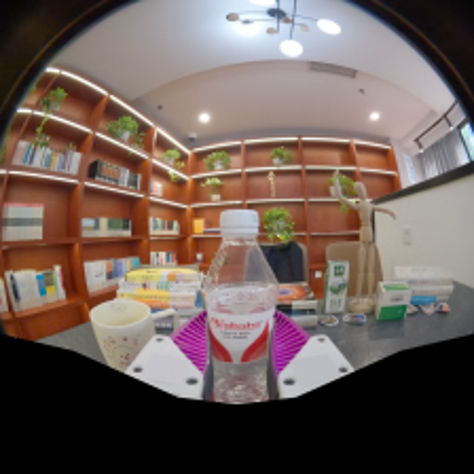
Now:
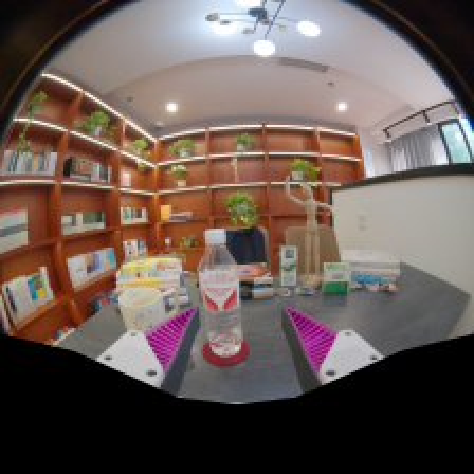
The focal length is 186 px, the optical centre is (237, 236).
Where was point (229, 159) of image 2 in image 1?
[265, 173]
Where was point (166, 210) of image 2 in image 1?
[199, 224]
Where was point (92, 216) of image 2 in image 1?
[117, 223]
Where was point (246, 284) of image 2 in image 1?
[283, 309]
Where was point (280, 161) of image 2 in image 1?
[317, 176]
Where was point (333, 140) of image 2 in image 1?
[369, 153]
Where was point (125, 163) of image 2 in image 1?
[157, 173]
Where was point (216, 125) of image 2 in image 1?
[252, 138]
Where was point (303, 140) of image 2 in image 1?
[340, 154]
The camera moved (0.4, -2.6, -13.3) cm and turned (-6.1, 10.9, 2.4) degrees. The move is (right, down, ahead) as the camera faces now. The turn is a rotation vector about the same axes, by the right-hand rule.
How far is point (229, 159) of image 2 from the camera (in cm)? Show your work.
In image 1: (265, 173)
Lens distortion: small
Without the rotation = (265, 173) rotated by (6.1, -10.9, -2.4) degrees = (227, 150)
Disparity in y = 150 - 159 = -9 px, too small to triangulate
Depth ~ 245.1 cm
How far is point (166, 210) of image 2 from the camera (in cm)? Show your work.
In image 1: (199, 224)
Lens distortion: too large to triangulate
Depth ~ 247.6 cm
